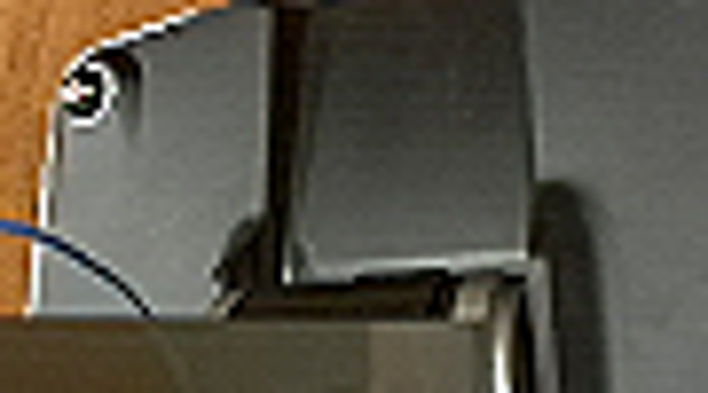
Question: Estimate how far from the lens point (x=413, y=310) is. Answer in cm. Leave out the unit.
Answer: 33.6

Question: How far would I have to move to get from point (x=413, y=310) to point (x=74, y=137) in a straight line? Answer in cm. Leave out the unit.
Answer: 38.8

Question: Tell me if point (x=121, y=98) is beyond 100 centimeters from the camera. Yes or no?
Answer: No.

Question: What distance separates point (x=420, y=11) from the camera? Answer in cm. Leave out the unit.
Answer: 53.1

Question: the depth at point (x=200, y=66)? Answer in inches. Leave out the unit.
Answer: 22.0

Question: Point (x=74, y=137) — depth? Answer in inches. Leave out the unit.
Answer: 23.7

